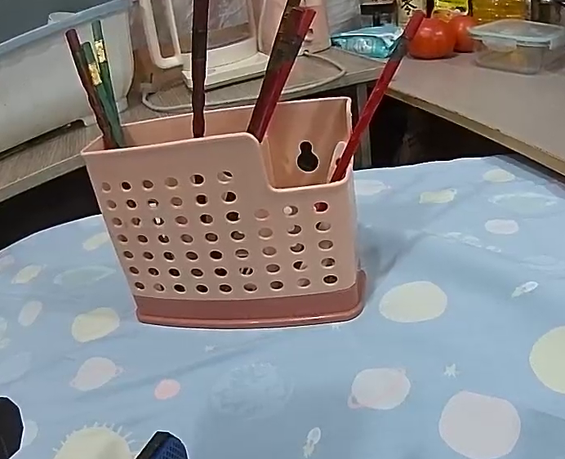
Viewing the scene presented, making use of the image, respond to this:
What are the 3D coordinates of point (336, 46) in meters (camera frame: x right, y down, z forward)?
(0.095, -0.371, 0.974)

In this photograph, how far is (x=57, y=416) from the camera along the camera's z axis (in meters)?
0.325

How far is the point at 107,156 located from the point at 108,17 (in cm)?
46.8

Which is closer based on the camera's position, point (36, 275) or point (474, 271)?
point (474, 271)

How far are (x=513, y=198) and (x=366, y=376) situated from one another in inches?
10.96

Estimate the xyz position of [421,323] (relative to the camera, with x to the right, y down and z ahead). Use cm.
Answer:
(9.6, 6.5, 33.9)

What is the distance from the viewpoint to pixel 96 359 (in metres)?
0.371

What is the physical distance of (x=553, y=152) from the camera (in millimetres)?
482

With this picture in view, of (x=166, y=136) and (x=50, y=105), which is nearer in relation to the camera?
(x=166, y=136)

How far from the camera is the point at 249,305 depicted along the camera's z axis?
1.212ft

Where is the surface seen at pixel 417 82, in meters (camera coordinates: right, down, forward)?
(0.201, -0.233, 0.749)

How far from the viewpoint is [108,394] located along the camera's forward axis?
33.7 centimetres

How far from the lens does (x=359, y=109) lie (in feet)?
2.706

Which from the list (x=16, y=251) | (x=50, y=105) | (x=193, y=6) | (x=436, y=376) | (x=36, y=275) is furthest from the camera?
(x=50, y=105)

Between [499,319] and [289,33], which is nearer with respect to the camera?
[289,33]

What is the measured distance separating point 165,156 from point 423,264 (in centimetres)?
21.8

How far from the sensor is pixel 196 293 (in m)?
0.374

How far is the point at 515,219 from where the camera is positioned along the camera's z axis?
17.29 inches

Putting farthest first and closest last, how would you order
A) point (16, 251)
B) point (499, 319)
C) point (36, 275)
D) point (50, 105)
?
point (50, 105) → point (16, 251) → point (36, 275) → point (499, 319)

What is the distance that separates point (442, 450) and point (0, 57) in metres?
0.738

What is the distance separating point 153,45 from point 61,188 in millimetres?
279

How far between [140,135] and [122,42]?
43.0cm

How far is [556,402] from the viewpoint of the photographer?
0.254 m
